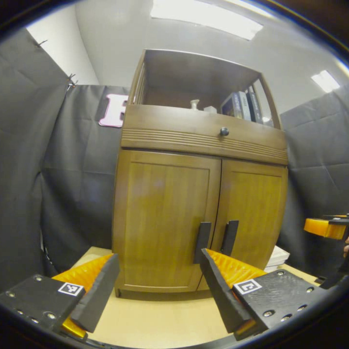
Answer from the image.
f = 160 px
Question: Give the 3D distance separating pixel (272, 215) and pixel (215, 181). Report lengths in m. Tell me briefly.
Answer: Around 0.210 m.

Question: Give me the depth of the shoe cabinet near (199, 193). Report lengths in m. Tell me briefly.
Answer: Around 0.330 m.

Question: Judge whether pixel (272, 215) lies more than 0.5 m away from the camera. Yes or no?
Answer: no

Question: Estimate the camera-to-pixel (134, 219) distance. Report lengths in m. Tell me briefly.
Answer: Pixel (134, 219) sits about 0.309 m away.

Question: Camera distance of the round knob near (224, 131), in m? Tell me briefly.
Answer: About 0.332 m from the camera.

